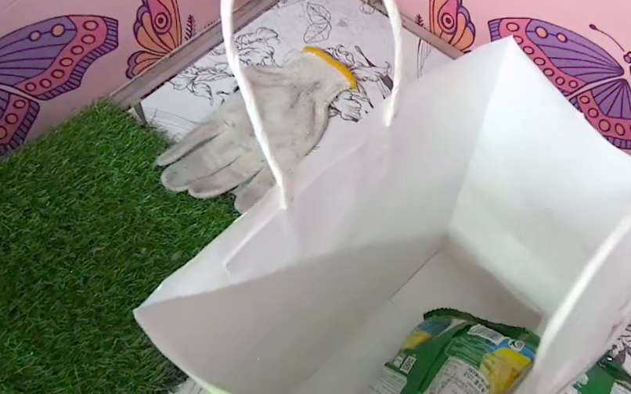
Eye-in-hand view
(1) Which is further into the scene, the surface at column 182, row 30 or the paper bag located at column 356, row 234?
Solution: the surface at column 182, row 30
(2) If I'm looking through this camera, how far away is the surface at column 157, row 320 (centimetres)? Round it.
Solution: 22 centimetres
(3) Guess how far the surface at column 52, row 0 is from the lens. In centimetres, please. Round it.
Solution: 57 centimetres
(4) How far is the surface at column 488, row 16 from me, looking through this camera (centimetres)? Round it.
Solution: 58 centimetres
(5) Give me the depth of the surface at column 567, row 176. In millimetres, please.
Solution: 279 millimetres
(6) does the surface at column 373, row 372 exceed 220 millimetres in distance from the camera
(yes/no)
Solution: yes
